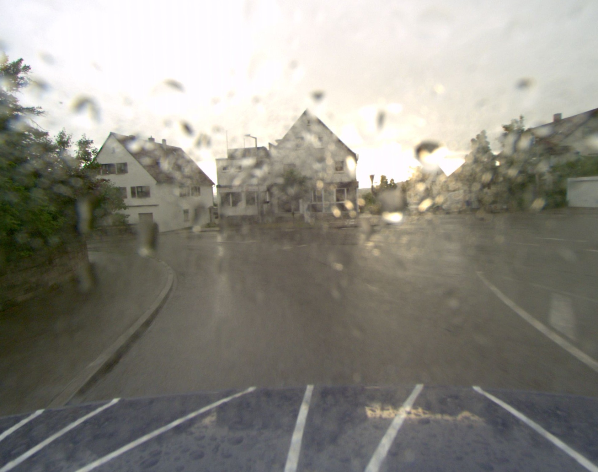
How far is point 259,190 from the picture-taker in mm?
30493

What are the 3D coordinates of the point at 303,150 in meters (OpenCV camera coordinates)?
(0.58, -9.08, 33.78)

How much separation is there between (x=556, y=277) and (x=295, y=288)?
5297 mm

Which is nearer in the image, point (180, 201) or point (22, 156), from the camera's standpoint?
point (22, 156)

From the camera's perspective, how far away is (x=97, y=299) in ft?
24.8

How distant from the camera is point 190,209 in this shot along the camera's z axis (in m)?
43.5

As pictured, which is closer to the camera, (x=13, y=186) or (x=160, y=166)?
(x=13, y=186)

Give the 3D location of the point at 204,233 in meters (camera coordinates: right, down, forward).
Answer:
(-8.34, -0.29, 29.26)

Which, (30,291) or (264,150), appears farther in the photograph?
(264,150)

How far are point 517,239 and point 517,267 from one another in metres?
5.68

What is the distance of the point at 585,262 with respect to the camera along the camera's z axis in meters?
7.37

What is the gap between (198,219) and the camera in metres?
45.5

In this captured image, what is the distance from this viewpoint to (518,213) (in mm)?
26588

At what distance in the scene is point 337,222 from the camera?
2639 cm

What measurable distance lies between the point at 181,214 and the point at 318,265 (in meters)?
35.2

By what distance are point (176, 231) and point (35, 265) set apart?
2639 centimetres

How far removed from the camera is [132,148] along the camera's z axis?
37733 millimetres

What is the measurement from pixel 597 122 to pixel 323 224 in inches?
1308

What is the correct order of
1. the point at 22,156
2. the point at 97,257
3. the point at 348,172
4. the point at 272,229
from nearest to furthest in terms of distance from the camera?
the point at 22,156, the point at 97,257, the point at 272,229, the point at 348,172

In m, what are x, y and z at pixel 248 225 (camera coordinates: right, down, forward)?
(-4.67, -1.01, 30.57)

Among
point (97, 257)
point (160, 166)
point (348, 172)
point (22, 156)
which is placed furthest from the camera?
point (160, 166)

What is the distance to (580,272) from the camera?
6.52m

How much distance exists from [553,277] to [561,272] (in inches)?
26.8
